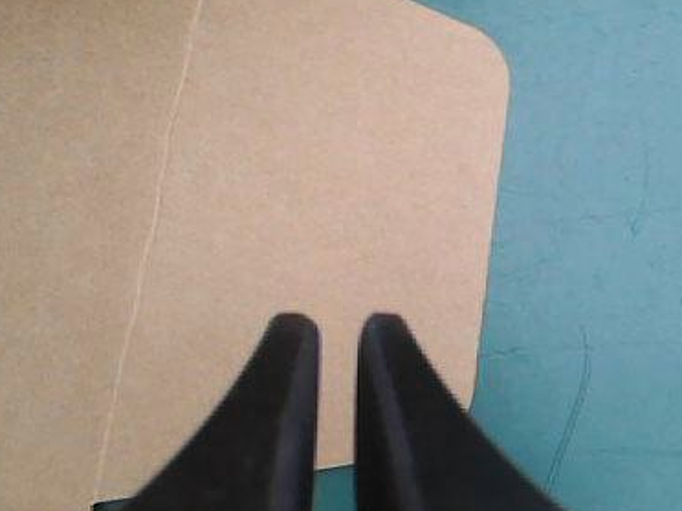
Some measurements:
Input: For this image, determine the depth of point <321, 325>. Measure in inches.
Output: Estimated at 10.3 inches.
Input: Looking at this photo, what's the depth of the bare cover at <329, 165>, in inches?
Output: Around 10.6 inches.
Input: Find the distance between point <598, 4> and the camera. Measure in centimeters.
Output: It's roughly 26.9 centimeters from the lens.
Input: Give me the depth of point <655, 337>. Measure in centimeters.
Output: The depth is 25.6 centimeters.
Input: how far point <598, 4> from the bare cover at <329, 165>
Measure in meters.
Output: 0.095 meters or so.
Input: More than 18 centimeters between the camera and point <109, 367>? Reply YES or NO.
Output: YES
